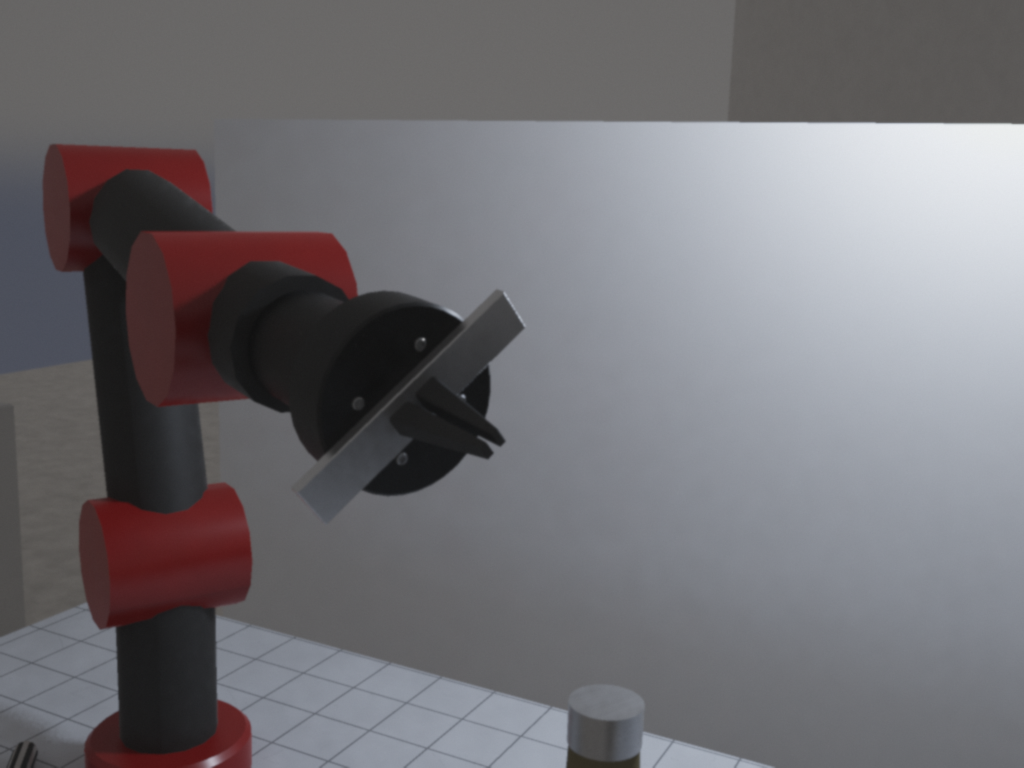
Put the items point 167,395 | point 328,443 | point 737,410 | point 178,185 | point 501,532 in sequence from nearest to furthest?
1. point 328,443
2. point 167,395
3. point 178,185
4. point 737,410
5. point 501,532

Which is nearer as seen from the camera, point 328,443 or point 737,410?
point 328,443

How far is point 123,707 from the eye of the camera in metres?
0.755

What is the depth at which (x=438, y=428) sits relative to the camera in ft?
1.326

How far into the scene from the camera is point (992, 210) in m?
0.850

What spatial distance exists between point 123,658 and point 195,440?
156 millimetres

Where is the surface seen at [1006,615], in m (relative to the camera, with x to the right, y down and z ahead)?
(0.403, 0.189, 0.891)

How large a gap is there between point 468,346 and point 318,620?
0.867 m

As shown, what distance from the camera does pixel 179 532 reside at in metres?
0.726

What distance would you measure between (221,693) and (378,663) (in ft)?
0.459

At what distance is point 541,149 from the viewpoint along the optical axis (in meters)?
1.018

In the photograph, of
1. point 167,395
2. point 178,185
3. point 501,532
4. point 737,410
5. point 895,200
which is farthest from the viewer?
point 501,532

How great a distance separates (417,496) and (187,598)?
428mm

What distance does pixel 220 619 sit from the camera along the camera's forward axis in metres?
1.064

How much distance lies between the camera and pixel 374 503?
3.839 feet

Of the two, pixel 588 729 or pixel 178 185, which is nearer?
pixel 588 729

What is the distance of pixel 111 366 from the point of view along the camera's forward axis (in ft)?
2.410

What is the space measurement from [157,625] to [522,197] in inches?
20.35

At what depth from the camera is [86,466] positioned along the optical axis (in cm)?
390.5

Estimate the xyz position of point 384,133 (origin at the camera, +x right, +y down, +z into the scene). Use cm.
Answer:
(-12.8, -25.1, 109.4)

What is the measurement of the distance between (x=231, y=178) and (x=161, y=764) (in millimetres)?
666

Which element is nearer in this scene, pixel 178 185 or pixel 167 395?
pixel 167 395

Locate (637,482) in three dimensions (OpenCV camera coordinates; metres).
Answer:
(0.118, 0.092, 1.024)
